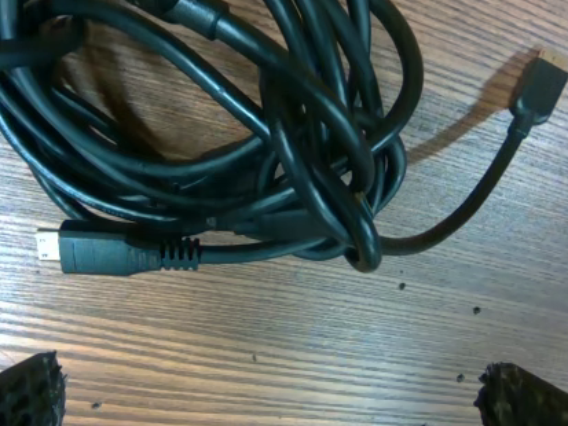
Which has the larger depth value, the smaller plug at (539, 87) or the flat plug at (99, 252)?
smaller plug
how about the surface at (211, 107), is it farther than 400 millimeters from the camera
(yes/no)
No
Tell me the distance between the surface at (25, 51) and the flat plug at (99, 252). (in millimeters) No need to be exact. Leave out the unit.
54
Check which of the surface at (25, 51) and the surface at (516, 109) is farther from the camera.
surface at (516, 109)
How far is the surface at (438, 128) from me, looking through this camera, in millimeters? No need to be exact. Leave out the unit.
176
